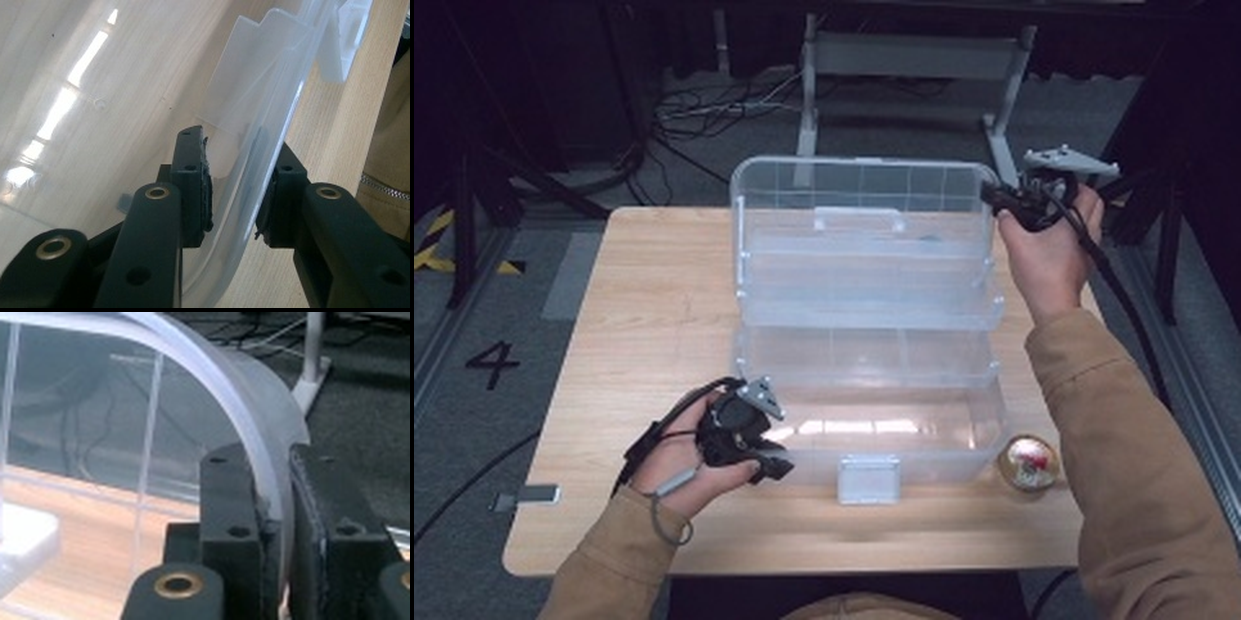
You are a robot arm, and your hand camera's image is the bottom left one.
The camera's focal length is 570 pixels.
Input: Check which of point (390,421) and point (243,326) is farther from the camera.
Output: point (243,326)
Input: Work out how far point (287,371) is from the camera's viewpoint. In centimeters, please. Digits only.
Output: 178
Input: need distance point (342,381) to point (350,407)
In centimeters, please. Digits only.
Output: 14
